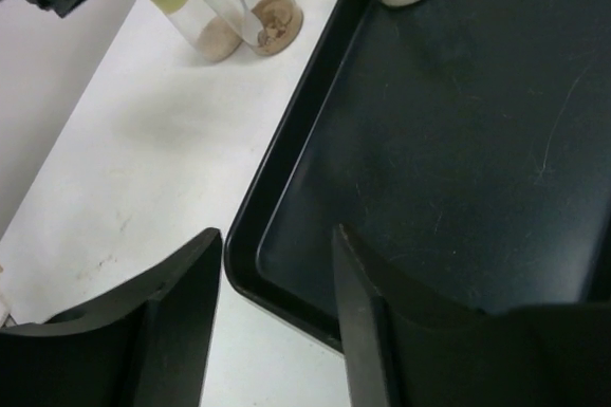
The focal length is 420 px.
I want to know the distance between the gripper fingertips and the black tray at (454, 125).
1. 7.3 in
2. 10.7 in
1.
